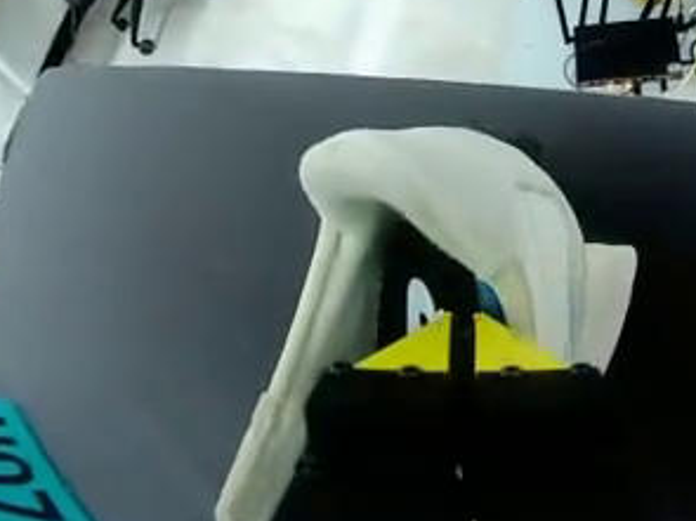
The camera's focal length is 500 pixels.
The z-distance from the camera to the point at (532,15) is 34.5 in.
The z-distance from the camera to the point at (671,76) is 27.4 in.
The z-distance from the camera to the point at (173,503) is 11.6 in.
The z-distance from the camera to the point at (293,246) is 10.3 in.
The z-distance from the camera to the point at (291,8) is 56.9 in.
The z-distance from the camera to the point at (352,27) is 50.3 in.
